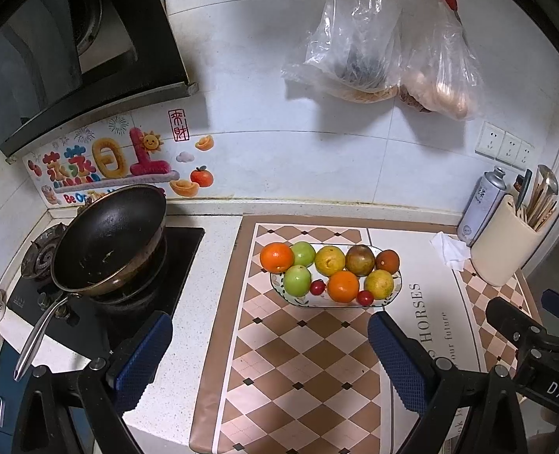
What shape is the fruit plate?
The fruit plate is oval.
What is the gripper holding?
Nothing
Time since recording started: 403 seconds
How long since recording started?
It has been 403 seconds since recording started.
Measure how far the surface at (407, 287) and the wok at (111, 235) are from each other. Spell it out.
Seventy-one centimetres.
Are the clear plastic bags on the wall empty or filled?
Filled
